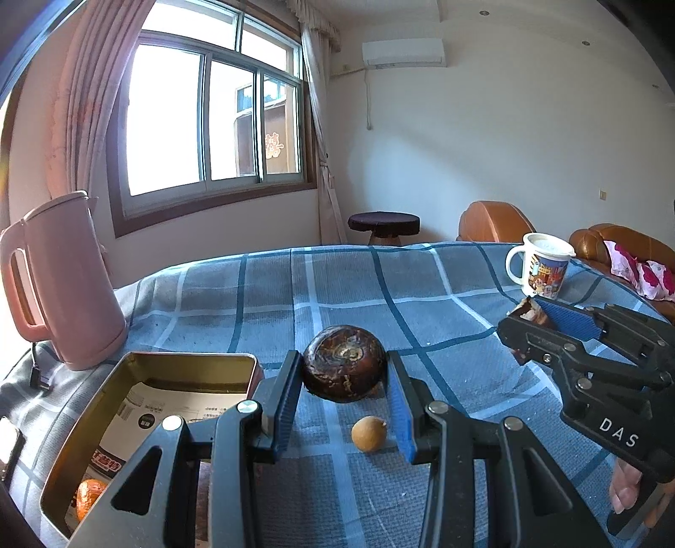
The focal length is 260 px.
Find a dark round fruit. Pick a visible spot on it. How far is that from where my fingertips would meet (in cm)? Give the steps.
Where the fingertips would meet: at (339, 358), depth ≈ 13.1 cm
Dark round fruit: at (345, 358), depth ≈ 10.9 cm
Ahead = object depth - fingertip depth = 10.9 - 13.1 = -2.2 cm
Right of the fingertips ≈ 0.3 cm
Down from the fingertips ≈ -0.6 cm
Straight-line distance = √(ahead² + right² + down²) = √((-2.2)² + 0.3² + (-0.6)²) = 2.3 cm
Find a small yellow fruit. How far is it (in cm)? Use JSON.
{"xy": [369, 432], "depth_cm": 15.4}
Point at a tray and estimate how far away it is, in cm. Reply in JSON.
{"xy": [219, 373], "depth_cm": 20.4}
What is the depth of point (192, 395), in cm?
20.3
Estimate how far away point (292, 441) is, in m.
0.168
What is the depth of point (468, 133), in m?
1.848
